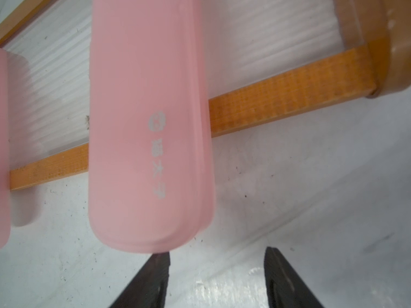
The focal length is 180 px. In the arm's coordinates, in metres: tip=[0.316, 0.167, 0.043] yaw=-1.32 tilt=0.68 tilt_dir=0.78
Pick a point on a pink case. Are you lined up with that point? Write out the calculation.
Pink case: at (145, 118)
Spot straight below the gripper: (235, 240)
Offset right in the image ≈ -0.038 m
Offset up in the image ≈ 0.069 m
Image right, in the arm's axes = (cos(yaw), sin(yaw)) = (cos(-1.32), sin(-1.32)) = (0.248, -0.969)
Image up, in the arm's axes = (-sin(yaw), cos(yaw)) = (0.969, 0.248)
Move = offset right × image right + offset up × image up = -0.038 × (0.248, -0.969) + 0.069 × (0.969, 0.248) = (0.057, 0.054) m
New position = tip + move = (0.316, 0.167) + (0.057, 0.054) = (0.373, 0.221) m
Distance to move = √(0.057² + 0.054²) = 0.079 m
Lined up (within 0.02 m)? 0.079 ≥ 0.02, so no
